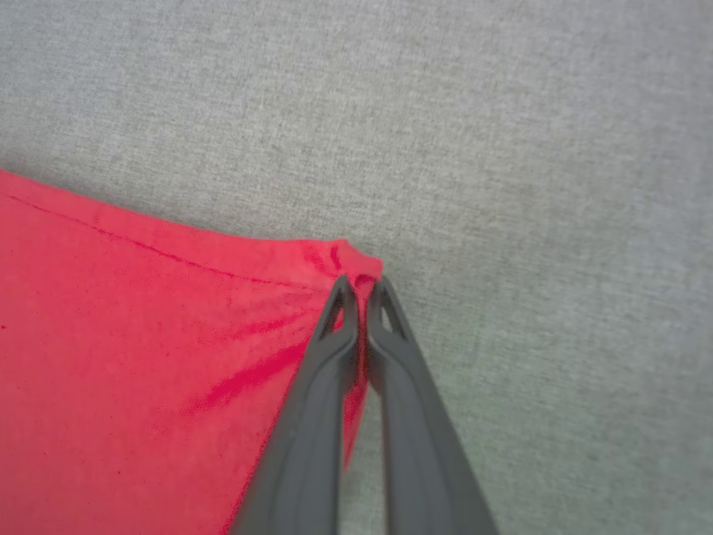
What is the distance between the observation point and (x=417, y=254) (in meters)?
0.13

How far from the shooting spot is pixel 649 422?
119 mm

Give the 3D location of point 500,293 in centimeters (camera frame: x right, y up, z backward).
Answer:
(5.1, -0.9, -12.7)

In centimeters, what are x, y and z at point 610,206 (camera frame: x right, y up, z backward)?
(9.1, 2.2, -12.7)

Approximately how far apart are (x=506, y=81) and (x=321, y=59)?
73 millimetres

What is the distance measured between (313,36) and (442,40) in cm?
5.3

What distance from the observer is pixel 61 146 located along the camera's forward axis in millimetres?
151

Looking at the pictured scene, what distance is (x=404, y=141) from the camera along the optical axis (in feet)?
0.45

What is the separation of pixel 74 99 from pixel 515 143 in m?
0.19

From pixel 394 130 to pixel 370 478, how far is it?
4.98 inches

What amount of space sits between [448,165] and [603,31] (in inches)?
3.35

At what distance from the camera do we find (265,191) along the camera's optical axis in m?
0.14

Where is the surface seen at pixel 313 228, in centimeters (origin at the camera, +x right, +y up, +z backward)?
(-1.6, 1.5, -13.5)

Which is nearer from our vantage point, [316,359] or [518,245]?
[316,359]

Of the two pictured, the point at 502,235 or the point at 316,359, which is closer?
the point at 316,359

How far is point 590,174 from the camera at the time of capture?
130 millimetres

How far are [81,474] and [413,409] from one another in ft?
0.45

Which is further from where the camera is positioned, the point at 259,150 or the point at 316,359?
the point at 259,150

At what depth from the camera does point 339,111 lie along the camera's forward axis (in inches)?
5.56

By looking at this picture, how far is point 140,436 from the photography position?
0.422 feet

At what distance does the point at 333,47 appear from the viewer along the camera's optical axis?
0.15m
